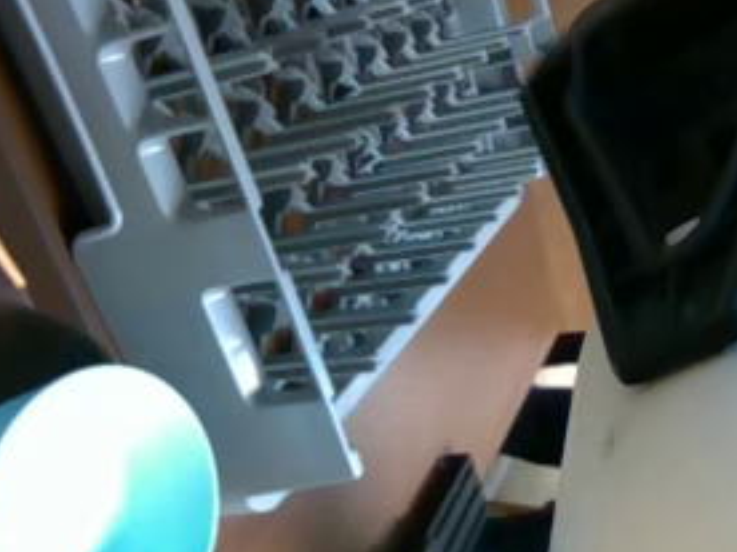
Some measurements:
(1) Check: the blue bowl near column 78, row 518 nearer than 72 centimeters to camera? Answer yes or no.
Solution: Yes.
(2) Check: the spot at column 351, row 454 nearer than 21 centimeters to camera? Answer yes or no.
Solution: No.
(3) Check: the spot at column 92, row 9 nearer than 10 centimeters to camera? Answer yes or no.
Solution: No.
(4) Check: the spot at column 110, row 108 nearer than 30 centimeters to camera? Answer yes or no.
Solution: No.
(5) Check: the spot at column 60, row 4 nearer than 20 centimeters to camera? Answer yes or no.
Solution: No.
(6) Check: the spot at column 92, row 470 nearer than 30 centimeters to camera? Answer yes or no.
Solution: No.
